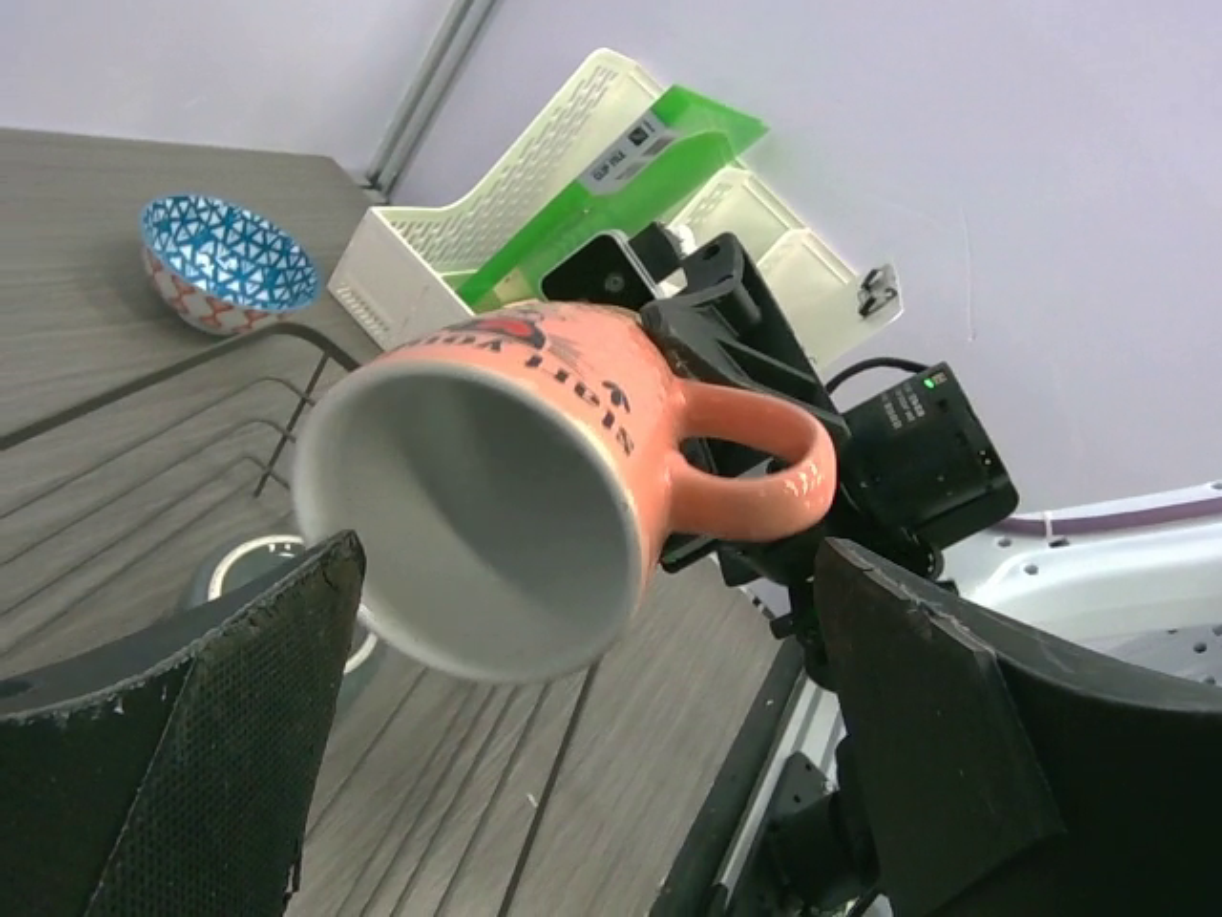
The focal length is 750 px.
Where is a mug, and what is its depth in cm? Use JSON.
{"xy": [506, 472], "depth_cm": 15.7}
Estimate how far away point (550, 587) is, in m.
0.152
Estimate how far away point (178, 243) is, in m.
0.529
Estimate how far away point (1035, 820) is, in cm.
7.7
